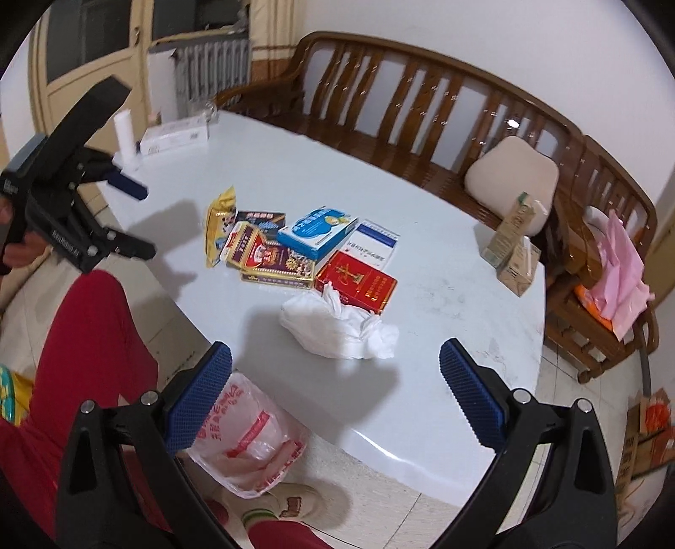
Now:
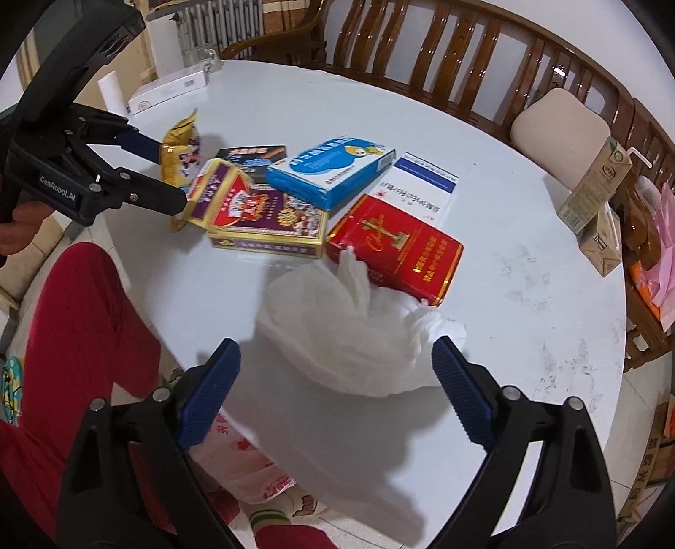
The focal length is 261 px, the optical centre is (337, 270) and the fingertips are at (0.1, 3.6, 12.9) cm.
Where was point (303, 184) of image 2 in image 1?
[301, 244]
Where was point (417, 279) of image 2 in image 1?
[367, 300]
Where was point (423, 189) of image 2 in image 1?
[374, 245]
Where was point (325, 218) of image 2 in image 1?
[314, 265]
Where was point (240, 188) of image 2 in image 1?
[259, 242]
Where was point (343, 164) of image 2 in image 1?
[324, 231]
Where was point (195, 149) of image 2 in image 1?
[233, 215]
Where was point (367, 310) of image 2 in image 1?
[340, 316]
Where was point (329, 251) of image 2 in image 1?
[317, 284]
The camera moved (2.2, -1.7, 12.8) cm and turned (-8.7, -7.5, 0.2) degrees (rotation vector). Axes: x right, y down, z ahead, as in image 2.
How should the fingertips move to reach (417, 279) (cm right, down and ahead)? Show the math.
Match in image 1: (367, 300)
Lens distortion: small
Without the rotation = (367, 300) rotated by (8.7, 7.5, -0.2) degrees = (402, 260)
Parallax in y = 260 - 279 = -19 px
Pixels from centre = 260 - 270 = -10 px
Depth = (focal length × move down - pixels from centre × move ahead) / parallax = (261 × (-1.7) - (-10) × 12.8) / (-19) = (-443.7 - (-128)) / (-19) = -315.7 / (-19) = 16.6 cm
Right of the camera = (x - centre x) × depth / focal length = (417 - 337) × 16.6 / 261 = 5.1 cm
Down from the camera = (y - centre y) × depth / focal length = (279 - 270) × 16.6 / 261 = 0.6 cm
Offset = (right, down, depth) - fingertips = (5.1, 0.6, 16.6) - (0.1, 3.6, 12.9) = (5.0, -3.0, 3.7) cm
Would the fingertips close on that exact spot? no
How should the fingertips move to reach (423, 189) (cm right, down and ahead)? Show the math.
Match in image 1: (374, 245)
Lens distortion: too large to triangulate
Depth by eye ≈ 20.7 cm
Right of the camera ≈ 7.4 cm
Down from the camera ≈ -7.0 cm
Offset = (right, down, depth) - fingertips = (7.4, -7.0, 20.7) - (0.1, 3.6, 12.9) = (7.3, -10.6, 7.8) cm
Would the fingertips close on that exact spot? no
